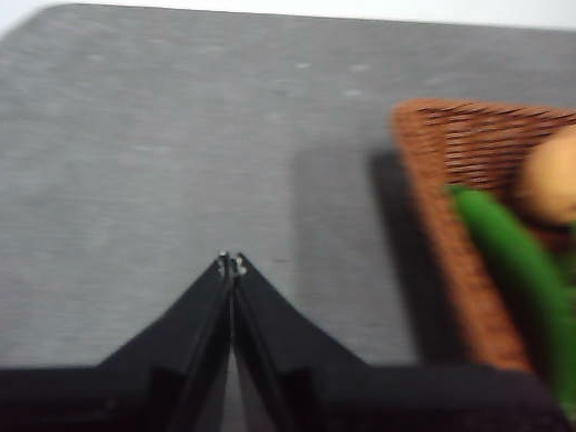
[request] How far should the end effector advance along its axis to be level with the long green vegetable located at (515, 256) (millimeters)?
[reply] Estimated 124 millimeters.
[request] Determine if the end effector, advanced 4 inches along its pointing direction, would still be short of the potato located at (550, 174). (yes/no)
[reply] Yes.
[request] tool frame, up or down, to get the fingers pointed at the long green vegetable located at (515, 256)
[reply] Go down.
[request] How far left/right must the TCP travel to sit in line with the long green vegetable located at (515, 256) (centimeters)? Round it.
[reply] 15 centimeters right or so.
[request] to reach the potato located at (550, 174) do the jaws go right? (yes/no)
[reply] Yes.
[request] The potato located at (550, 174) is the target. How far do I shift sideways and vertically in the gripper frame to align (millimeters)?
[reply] Move the gripper 190 millimeters right and 38 millimeters down.
